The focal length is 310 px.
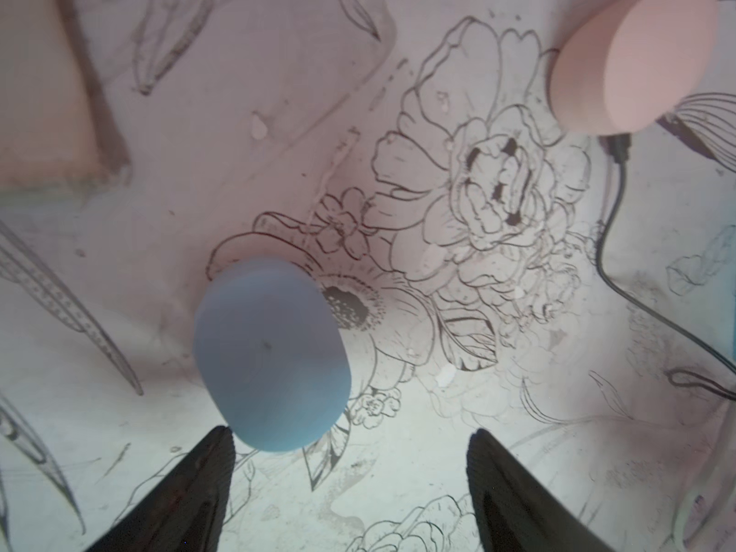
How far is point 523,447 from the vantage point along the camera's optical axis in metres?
0.196

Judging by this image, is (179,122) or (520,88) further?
(520,88)

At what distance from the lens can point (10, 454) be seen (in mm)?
91

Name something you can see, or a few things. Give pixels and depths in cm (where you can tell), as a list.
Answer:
- black cable (601, 259)
- headset case (269, 353): 8.6 cm
- pink case (632, 67): 11.2 cm

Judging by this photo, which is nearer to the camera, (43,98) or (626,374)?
(43,98)

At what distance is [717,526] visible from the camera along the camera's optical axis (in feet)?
1.277

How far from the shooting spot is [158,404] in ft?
0.342

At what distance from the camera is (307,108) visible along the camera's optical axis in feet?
0.319

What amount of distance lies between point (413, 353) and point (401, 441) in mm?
46

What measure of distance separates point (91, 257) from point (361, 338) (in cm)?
9.3

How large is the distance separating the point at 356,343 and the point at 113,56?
11.3 cm

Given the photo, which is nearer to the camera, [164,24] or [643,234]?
[164,24]

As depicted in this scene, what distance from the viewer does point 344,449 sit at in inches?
5.60

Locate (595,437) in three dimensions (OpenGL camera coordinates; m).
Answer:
(0.157, -0.105, -0.226)

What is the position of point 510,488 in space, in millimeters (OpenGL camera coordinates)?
(32, -46, -74)

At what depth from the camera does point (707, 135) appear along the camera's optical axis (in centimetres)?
17.9

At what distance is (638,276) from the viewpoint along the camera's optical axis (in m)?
0.191
